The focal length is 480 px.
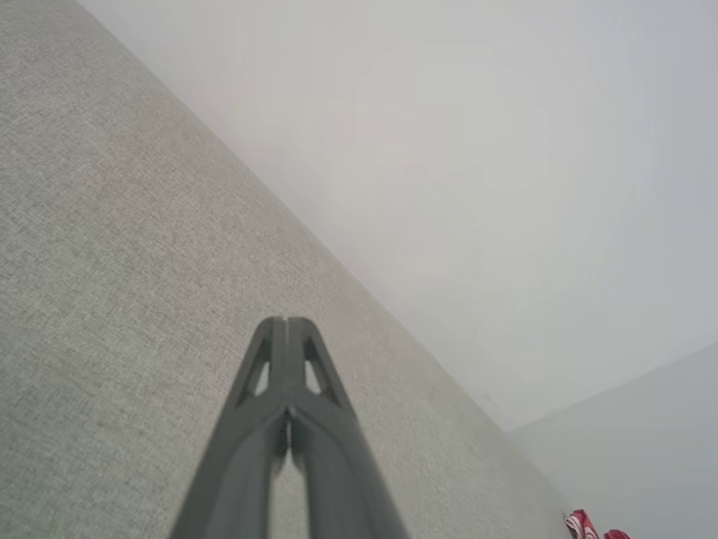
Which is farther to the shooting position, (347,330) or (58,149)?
(347,330)

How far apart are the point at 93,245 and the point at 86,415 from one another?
0.278ft

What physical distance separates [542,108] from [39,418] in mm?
565

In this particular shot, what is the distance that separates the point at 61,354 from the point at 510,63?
51.9 centimetres

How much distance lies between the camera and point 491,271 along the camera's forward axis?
69.2 cm

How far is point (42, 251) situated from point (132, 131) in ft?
0.459

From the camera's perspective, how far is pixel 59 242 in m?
0.204

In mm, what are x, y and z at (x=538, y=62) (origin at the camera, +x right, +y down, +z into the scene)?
(188, -220, 533)

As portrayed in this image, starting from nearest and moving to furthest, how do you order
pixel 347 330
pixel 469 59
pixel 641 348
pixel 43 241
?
pixel 43 241 → pixel 347 330 → pixel 469 59 → pixel 641 348

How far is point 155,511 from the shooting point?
179 millimetres

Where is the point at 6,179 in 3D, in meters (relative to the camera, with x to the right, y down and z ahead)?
(-0.161, -0.041, 0.199)

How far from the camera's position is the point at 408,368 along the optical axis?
0.420m

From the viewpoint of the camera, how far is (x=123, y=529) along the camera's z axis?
0.166 meters

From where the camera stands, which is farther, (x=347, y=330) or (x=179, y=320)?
(x=347, y=330)

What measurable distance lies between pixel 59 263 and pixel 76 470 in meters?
0.089

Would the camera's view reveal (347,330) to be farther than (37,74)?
Yes

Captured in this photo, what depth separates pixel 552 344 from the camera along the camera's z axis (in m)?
0.766

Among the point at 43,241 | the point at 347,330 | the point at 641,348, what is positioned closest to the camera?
the point at 43,241

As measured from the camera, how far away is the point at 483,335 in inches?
29.79

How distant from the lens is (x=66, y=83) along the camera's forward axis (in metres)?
0.276

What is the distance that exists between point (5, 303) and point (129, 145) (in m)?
0.153

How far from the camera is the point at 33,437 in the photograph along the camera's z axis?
156mm

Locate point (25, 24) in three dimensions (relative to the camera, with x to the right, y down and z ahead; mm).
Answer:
(-217, -161, 280)
